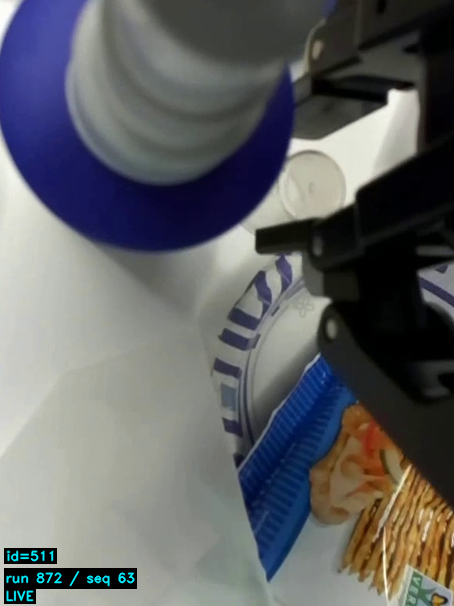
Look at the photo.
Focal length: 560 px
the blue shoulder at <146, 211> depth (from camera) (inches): 3.6
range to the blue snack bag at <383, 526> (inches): 7.6
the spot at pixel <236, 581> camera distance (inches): 7.8
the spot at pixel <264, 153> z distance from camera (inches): 3.8
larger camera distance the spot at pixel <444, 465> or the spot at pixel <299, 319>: spot at pixel <299, 319>
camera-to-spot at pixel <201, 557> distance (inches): 7.3
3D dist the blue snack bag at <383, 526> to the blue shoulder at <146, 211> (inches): 6.0
